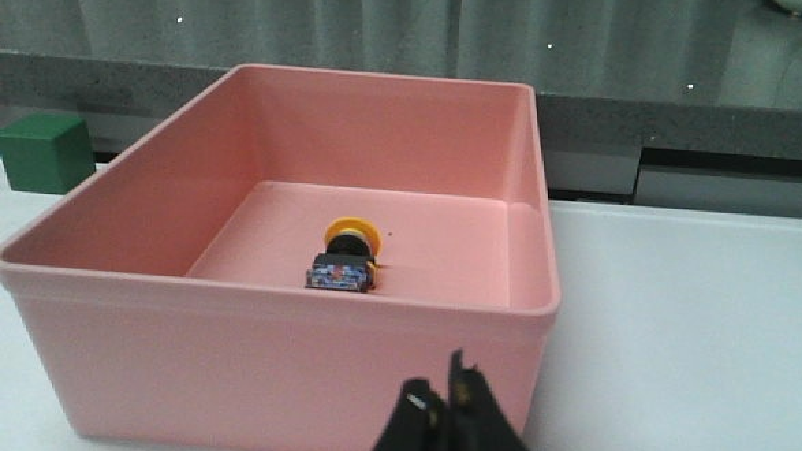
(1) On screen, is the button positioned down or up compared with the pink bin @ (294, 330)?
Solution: Up
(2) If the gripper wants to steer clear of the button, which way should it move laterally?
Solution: Right
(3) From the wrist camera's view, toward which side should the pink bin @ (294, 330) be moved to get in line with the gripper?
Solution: Right
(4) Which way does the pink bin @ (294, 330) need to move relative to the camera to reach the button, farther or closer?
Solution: Farther
